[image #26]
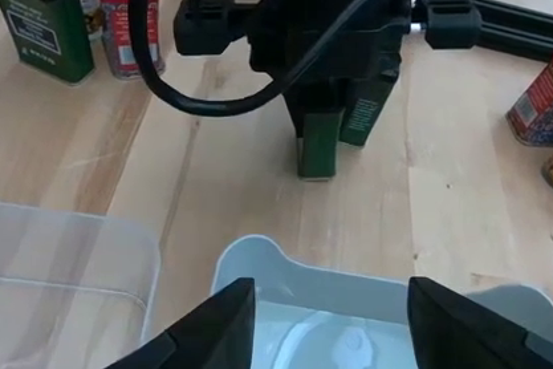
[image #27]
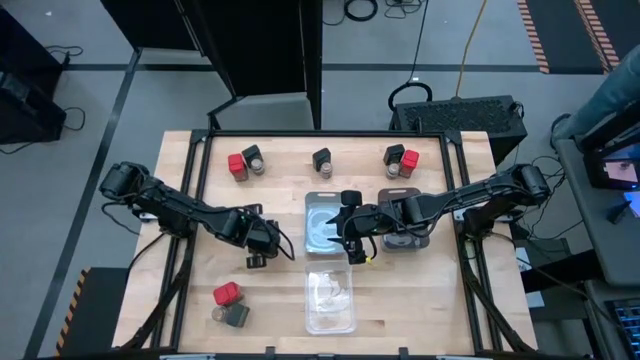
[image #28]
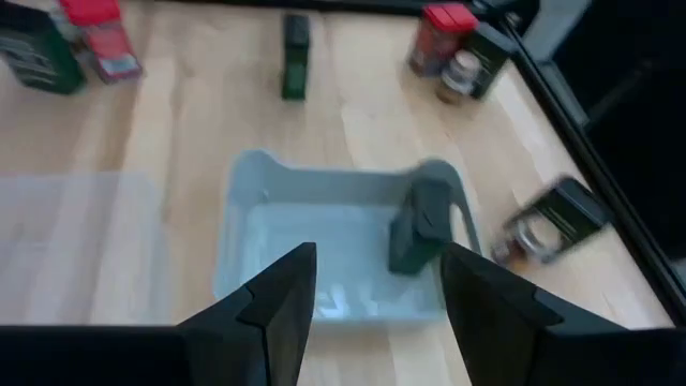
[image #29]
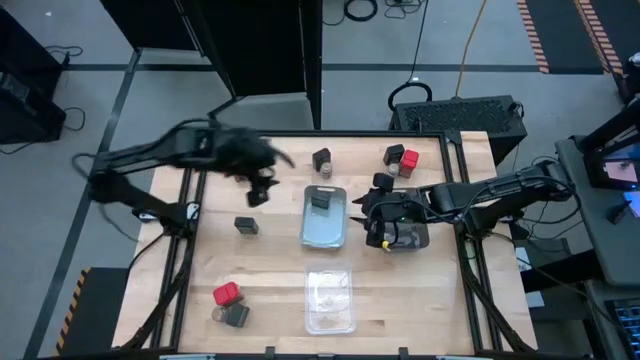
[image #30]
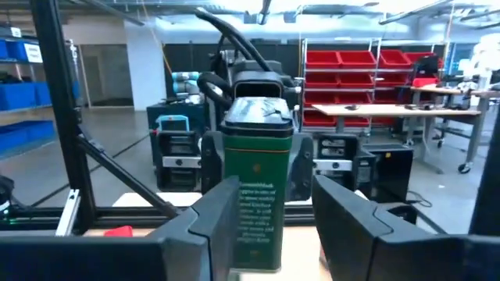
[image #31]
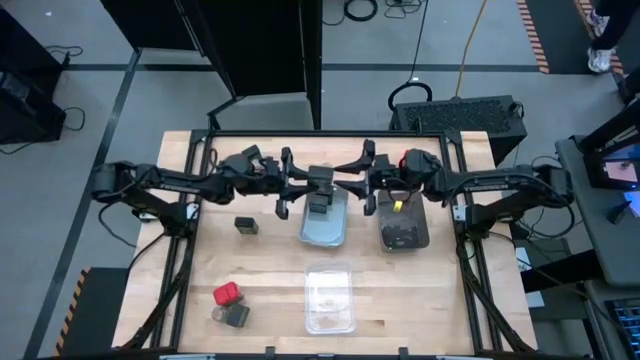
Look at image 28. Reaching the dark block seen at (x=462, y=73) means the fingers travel 136 millimeters to the right, 45 millimeters up and 366 millimeters forward.
